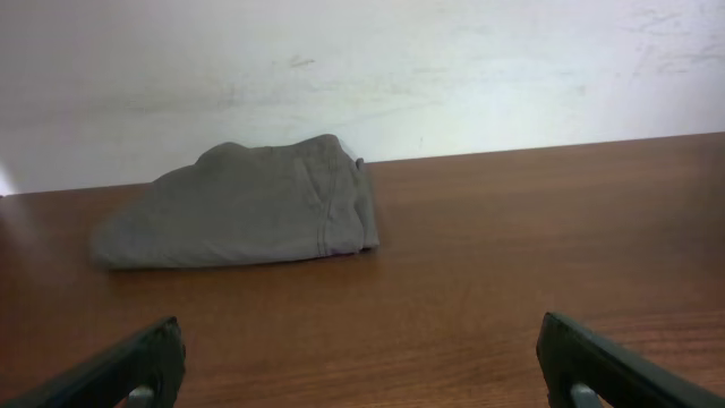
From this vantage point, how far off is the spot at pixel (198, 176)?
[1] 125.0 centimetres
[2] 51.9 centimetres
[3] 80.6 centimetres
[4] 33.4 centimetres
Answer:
[2] 51.9 centimetres
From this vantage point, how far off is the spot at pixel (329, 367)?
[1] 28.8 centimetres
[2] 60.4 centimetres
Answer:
[1] 28.8 centimetres
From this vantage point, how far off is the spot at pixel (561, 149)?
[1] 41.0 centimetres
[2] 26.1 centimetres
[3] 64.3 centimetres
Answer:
[3] 64.3 centimetres
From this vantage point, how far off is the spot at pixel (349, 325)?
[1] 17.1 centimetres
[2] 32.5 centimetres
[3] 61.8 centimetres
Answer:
[2] 32.5 centimetres
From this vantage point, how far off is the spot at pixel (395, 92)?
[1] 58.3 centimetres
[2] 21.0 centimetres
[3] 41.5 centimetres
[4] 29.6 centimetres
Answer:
[1] 58.3 centimetres
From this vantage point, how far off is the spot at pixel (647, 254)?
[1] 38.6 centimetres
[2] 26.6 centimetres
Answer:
[1] 38.6 centimetres
